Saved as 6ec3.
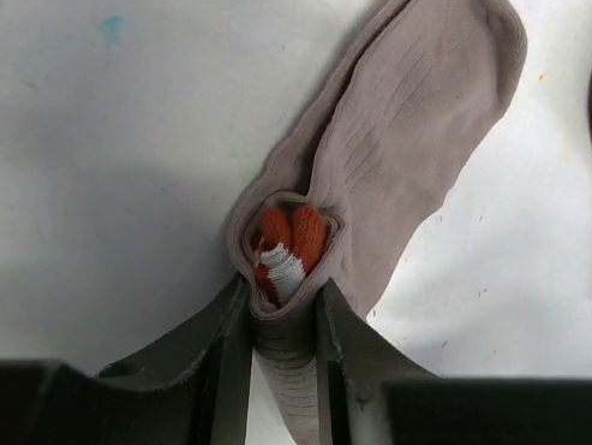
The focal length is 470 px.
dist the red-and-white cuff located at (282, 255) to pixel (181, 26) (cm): 6.5
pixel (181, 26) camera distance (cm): 11.8
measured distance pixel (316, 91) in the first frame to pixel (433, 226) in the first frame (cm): 9.9
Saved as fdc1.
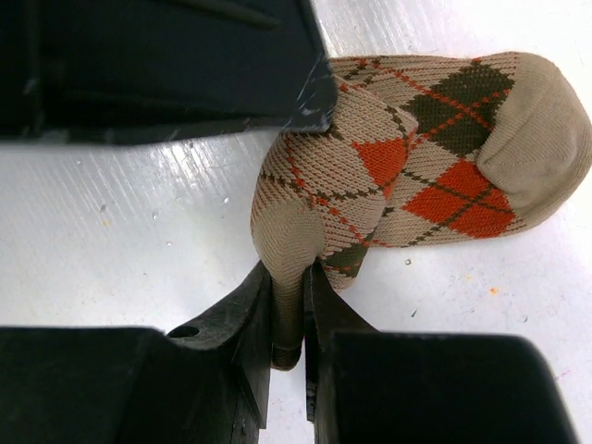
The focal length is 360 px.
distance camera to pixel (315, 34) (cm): 8.6
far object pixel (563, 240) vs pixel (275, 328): pixel (563, 240)
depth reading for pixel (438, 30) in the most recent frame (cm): 15.0
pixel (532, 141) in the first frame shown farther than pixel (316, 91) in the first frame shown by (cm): 9.7
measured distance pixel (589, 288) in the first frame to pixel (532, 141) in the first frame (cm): 22.0
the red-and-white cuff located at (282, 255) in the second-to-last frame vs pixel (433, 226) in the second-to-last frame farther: pixel (433, 226) in the second-to-last frame
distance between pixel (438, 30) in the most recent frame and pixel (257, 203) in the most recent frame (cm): 10.6
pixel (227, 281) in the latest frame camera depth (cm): 17.1
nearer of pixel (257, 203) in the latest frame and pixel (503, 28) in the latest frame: pixel (257, 203) in the latest frame
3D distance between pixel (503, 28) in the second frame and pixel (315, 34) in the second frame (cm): 10.9
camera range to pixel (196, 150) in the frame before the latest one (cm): 13.2
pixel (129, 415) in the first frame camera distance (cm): 4.8
